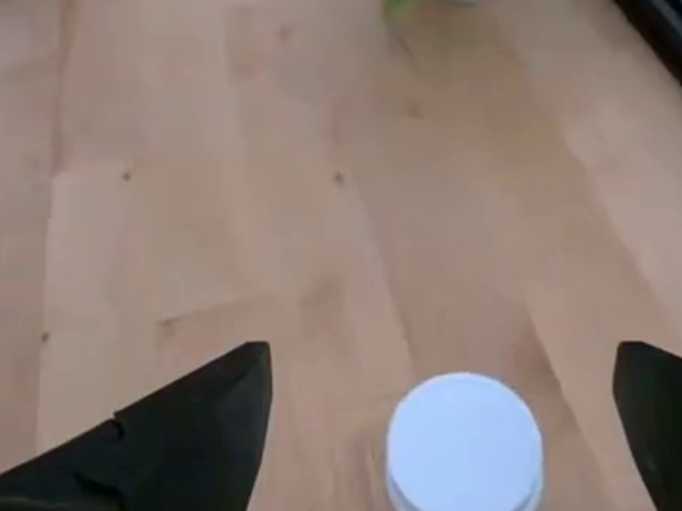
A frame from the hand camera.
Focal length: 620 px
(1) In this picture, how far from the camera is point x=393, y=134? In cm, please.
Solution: Roughly 29.0 cm
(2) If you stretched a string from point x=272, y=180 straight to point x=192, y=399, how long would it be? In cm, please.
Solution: Roughly 21.1 cm
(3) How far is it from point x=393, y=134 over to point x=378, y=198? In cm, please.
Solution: Roughly 3.8 cm
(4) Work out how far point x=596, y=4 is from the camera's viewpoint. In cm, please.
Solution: Roughly 32.1 cm
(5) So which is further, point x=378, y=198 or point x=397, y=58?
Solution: Point x=397, y=58
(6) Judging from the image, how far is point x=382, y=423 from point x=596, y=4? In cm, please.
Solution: Roughly 25.1 cm
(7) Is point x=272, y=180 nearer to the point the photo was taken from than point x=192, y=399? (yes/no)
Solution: No
